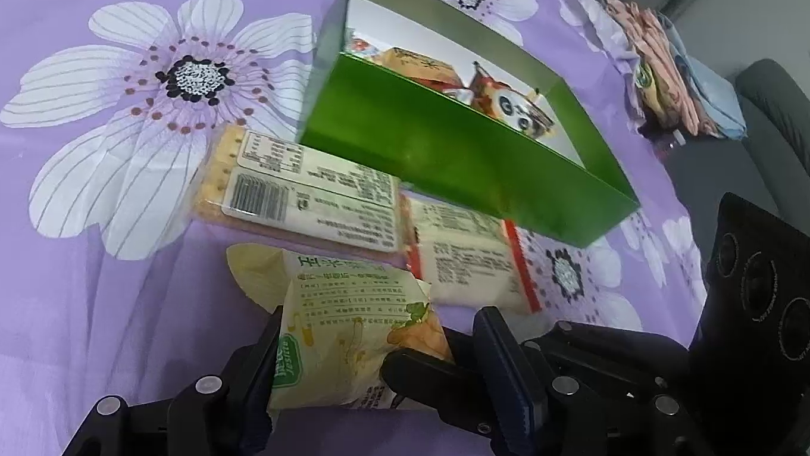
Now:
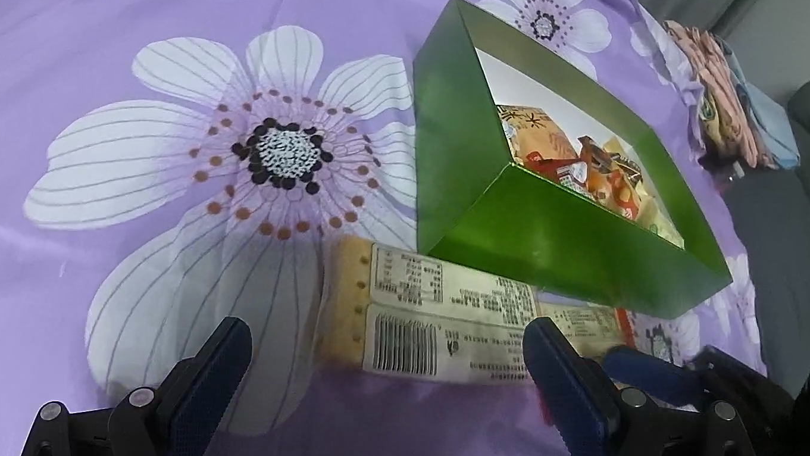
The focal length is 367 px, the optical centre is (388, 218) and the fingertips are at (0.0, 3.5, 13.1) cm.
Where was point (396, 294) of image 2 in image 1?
[259, 162]
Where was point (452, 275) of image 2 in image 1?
[312, 156]
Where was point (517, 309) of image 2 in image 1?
[374, 189]
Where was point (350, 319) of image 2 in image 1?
[218, 176]
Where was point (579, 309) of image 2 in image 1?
[453, 207]
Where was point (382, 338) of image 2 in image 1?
[241, 189]
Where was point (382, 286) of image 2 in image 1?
[248, 155]
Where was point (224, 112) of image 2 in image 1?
[154, 51]
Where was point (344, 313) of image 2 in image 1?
[214, 172]
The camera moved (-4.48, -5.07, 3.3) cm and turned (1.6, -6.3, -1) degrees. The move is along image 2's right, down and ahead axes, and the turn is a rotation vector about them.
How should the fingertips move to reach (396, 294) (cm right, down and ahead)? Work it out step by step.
In image 1: (259, 162)
Lens distortion: small
With the camera's turn undone = (259, 162) rotated by (-1.6, 6.3, 1) degrees = (304, 172)
Shift in y = 172 − 294 = -122 px
Pixels from centre = 172 − 218 = -46 px
Depth = (focal length × move down − pixels from centre × move ahead) / shift = (367 × (-5.07) − (-46) × 3.3) / (-122) = (-1860.69 − (-151.8)) / (-122) = -1708.89 / (-122) = 14.0 cm
Right of the camera = (x − centre x) × depth / focal length = (396 − 388) × 14.0 / 367 = 0.3 cm
Down from the camera = (y − centre y) × depth / focal length = (294 − 218) × 14.0 / 367 = 2.9 cm
From the fingertips = (right, down, depth) − fingertips = (0.3, 2.9, 14.0) − (0.0, 3.5, 13.1) = (0.3, -0.6, 0.9) cm
Between the fingers? maybe
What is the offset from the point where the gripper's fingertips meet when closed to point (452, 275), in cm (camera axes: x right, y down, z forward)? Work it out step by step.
In image 1: (312, 156)
Lens distortion: small
With the camera's turn undone = (312, 156) rotated by (-1.6, 6.3, 1) degrees = (355, 166)
Shift in y = 166 − 275 = -109 px
Pixels from centre = 166 − 218 = -52 px
Depth = (focal length × move down − pixels from centre × move ahead) / shift = (367 × (-5.07) − (-52) × 3.3) / (-109) = (-1860.69 − (-171.6)) / (-109) = -1689.09 / (-109) = 15.5 cm
Right of the camera = (x − centre x) × depth / focal length = (452 − 388) × 15.5 / 367 = 2.7 cm
Down from the camera = (y − centre y) × depth / focal length = (275 − 218) × 15.5 / 367 = 2.4 cm
From the fingertips = (right, down, depth) − fingertips = (2.7, 2.4, 15.5) − (0.0, 3.5, 13.1) = (2.7, -1.1, 2.4) cm
Between the fingers? no
